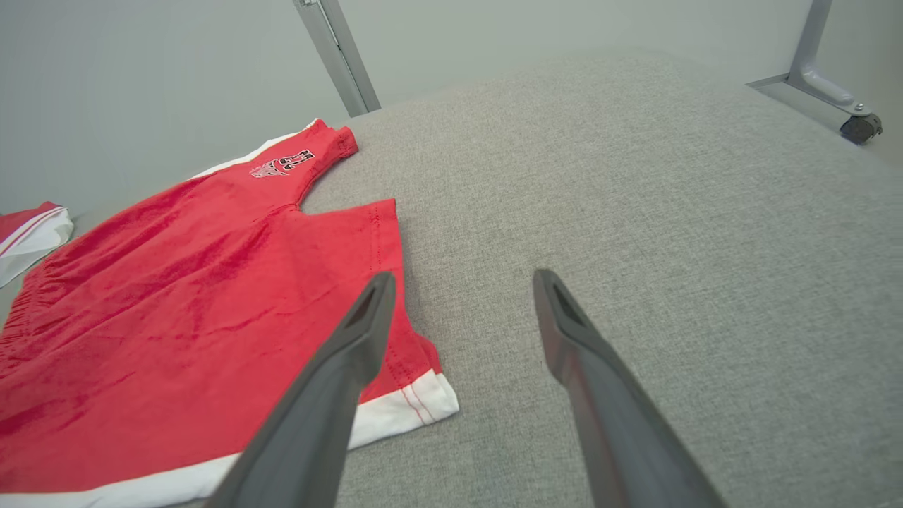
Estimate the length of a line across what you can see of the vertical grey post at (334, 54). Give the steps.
Physical span ≈ 6.7 cm
Opposite edges: (322, 60), (355, 45)
Span in pixels = √((355 − 322)² + (60 − 45)²) = 36 px
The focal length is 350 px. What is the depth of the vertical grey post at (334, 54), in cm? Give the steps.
Distance = focal length × physical span ÷ span in pixels = 350 × 6.7 ÷ 36 = 65.1 cm
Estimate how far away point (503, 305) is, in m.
0.172
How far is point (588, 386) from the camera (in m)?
0.068
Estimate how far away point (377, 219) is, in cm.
21.2
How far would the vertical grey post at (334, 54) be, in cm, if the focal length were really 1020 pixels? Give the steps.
Distance = focal length × physical span ÷ span in pixels = 1020 × 6.7 ÷ 36 = 189.8 cm
